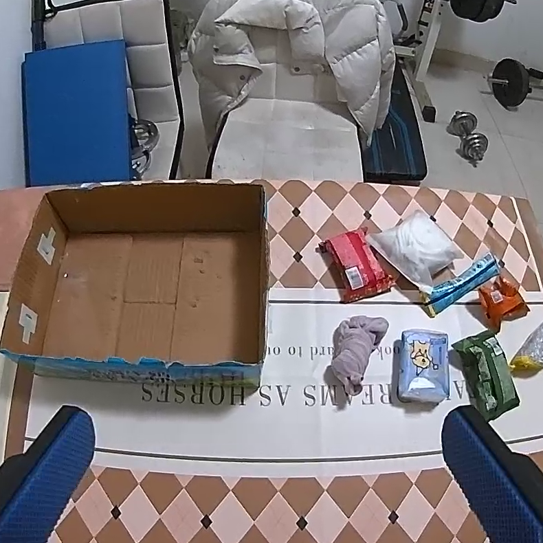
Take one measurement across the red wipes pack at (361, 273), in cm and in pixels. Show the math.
True size ≈ 10.1 cm
Endpoints: (345, 233), (370, 296)
Size in pixels = sqrt((370 - 345)^2 + (296 - 233)^2) = 68 px
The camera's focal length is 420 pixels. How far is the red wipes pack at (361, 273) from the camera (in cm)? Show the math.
Distance = focal length * true size / size in pixels = 420 * 10.1 / 68 = 62.4 cm
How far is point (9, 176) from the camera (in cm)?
94.6
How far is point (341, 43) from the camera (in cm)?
105.2
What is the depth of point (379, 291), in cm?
61.3
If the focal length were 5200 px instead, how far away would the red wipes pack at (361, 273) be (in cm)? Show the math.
Distance = focal length * true size / size in pixels = 5200 * 10.1 / 68 = 772.4 cm
